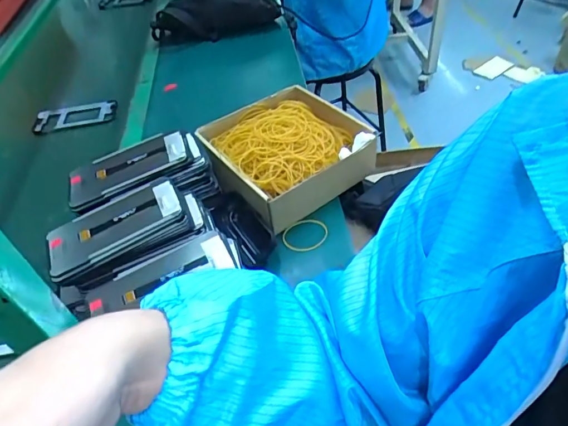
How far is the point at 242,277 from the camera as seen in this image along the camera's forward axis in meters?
0.283

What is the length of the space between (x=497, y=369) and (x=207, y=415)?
0.161 m

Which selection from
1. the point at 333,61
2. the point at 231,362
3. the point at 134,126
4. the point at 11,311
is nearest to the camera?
the point at 231,362

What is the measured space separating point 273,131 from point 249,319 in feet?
1.280

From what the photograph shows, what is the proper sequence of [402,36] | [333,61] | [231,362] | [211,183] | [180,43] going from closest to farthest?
[231,362], [211,183], [180,43], [333,61], [402,36]

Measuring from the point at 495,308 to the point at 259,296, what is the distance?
0.134 m

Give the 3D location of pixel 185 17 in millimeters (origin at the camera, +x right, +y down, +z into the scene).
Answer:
(-241, -477, 1054)

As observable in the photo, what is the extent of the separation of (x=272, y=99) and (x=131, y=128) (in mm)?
383

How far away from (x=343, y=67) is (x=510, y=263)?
139.8 centimetres

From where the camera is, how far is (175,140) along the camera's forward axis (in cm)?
56.6

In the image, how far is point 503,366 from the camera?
22.4 cm

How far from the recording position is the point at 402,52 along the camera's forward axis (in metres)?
2.668

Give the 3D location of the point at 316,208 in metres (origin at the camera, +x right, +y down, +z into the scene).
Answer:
(0.045, -0.007, 0.602)

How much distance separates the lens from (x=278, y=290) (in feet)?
0.948

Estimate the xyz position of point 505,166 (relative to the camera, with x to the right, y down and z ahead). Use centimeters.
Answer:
(12.4, -2.6, 24.3)

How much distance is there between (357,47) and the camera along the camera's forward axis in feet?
4.751

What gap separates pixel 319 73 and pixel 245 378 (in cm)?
132.7

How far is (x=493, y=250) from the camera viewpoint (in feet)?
0.798

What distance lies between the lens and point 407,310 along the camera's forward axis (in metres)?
0.292

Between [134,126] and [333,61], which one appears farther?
[333,61]

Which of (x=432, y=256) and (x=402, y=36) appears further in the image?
(x=402, y=36)

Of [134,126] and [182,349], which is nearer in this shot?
[182,349]

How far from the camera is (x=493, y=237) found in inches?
9.60
